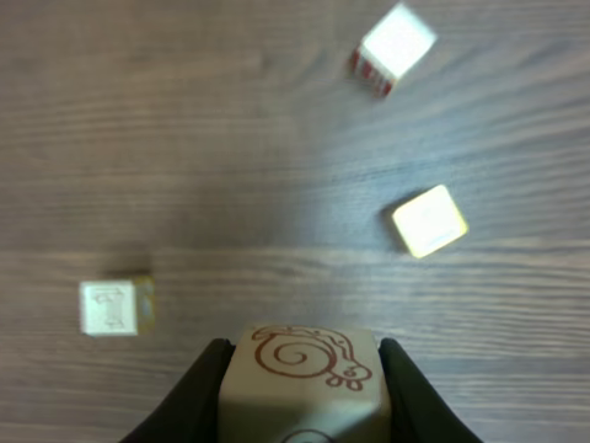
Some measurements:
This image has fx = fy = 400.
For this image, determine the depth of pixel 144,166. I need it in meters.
0.250 meters, roughly.
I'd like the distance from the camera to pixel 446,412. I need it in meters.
Approximately 0.063 meters.
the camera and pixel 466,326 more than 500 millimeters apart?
no
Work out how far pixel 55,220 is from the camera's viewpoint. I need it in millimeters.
It's roughly 253 millimeters from the lens.
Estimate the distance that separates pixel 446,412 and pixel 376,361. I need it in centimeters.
About 2.1 centimeters.
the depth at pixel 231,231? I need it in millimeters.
I'd estimate 248 millimeters.
